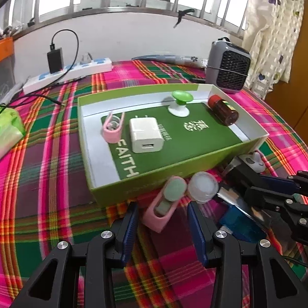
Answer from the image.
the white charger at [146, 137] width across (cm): 3.3
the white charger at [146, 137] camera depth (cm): 15.4
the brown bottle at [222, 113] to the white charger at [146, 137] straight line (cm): 14.0
